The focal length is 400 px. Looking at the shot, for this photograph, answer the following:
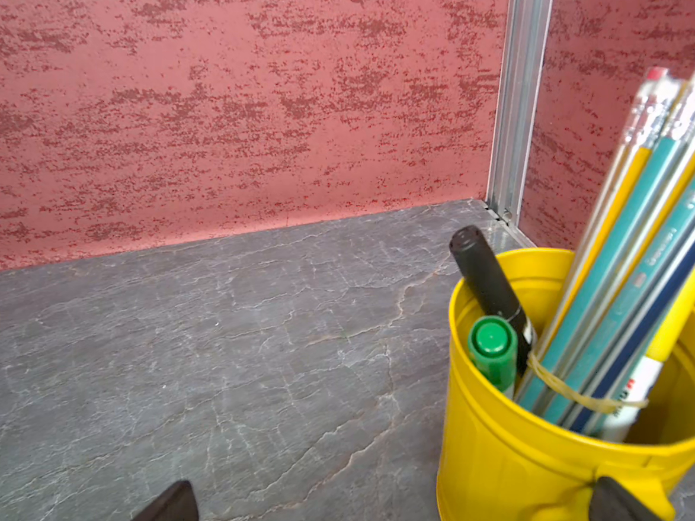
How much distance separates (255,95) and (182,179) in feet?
0.380

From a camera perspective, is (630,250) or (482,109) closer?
(630,250)

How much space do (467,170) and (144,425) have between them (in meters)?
0.429

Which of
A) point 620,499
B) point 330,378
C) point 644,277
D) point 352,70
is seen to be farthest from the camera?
point 352,70

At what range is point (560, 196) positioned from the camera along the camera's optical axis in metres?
0.426

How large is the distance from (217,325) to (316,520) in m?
0.177

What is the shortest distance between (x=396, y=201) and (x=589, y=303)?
1.273 feet

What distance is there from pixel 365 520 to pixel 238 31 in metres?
0.395

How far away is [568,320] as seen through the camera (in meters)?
0.136

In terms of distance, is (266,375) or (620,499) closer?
(620,499)

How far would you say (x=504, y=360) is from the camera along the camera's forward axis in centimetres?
11.4

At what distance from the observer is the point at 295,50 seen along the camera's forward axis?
0.411 meters

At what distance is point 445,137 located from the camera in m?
0.482

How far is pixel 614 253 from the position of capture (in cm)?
12.4

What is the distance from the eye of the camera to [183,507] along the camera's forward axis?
0.306 ft

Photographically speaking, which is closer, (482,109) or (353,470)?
(353,470)

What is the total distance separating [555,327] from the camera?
0.463 feet

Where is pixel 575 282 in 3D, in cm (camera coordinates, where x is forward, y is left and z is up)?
(13.6, -8.2, -0.7)

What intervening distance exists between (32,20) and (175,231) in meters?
0.202

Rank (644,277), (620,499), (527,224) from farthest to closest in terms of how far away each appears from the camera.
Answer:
1. (527,224)
2. (644,277)
3. (620,499)

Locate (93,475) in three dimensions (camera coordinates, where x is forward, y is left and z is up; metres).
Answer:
(0.237, 0.142, -0.115)

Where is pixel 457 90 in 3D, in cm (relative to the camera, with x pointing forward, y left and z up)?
(45.8, -12.9, 18.2)

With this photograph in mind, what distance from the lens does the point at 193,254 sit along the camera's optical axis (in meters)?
0.431
